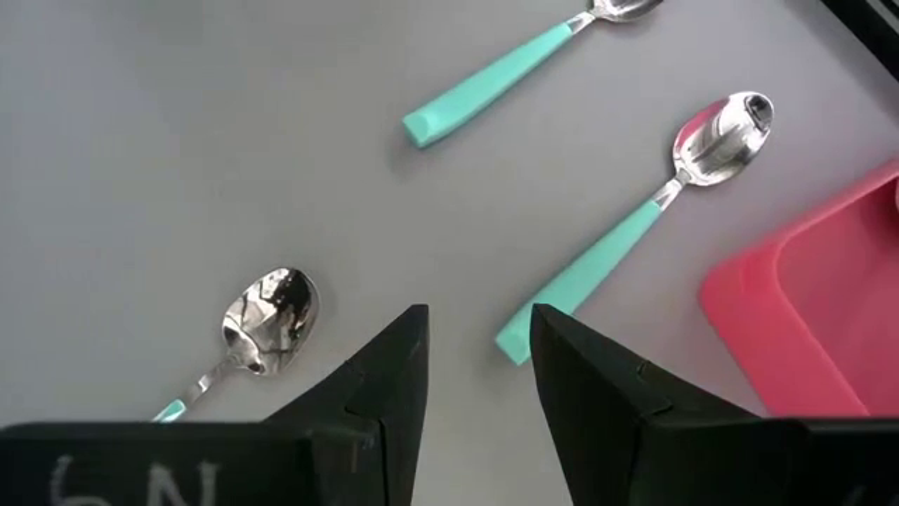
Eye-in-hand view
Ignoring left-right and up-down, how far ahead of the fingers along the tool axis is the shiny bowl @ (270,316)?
3.6 in.
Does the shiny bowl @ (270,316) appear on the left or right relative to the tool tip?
Left.
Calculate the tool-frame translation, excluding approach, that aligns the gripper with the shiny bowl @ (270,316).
Left: 3.7 in, down: 1.9 in.
